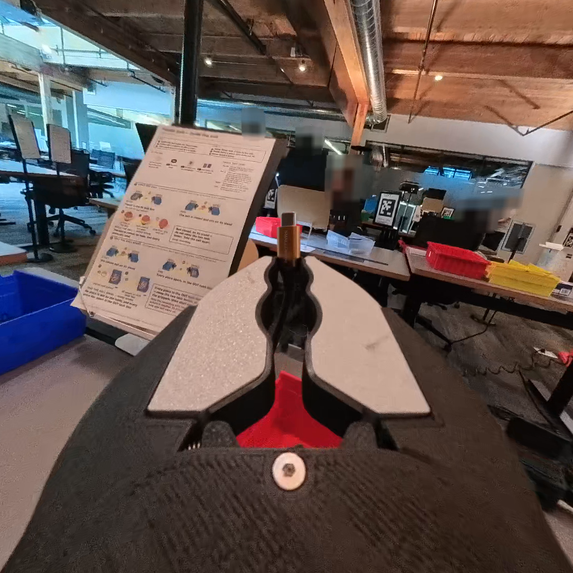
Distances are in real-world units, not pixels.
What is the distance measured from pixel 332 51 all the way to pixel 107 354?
438.0 centimetres

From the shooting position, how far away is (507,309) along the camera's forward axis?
4.934ft

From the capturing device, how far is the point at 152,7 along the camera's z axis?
13.731ft

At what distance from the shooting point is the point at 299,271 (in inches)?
5.13

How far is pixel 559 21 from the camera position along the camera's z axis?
9.130 ft

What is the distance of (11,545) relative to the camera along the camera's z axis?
297 millimetres

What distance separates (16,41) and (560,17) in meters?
7.96

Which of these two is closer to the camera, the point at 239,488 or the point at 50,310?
the point at 239,488

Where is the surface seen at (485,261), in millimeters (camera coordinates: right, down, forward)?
(1082, -140, 1494)

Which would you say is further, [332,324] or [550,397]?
[550,397]

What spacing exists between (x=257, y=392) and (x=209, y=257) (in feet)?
1.55

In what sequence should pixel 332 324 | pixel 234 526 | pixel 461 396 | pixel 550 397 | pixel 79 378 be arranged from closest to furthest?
pixel 234 526 → pixel 461 396 → pixel 332 324 → pixel 79 378 → pixel 550 397

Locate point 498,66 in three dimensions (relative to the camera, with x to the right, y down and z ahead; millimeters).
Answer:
(3109, -3216, 3921)

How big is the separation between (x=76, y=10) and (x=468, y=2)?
19.632ft

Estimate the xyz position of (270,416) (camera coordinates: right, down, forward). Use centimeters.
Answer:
(-2.5, 20.9, 45.7)

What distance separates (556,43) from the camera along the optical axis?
359.1 cm

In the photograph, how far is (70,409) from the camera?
0.45 m

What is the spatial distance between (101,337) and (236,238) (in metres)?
0.40

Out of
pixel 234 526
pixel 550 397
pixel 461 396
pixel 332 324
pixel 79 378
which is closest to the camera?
pixel 234 526

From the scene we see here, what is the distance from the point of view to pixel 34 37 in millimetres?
4855

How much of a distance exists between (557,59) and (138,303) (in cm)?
600.5

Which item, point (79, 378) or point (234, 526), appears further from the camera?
point (79, 378)

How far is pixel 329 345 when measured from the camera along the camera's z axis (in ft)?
0.27
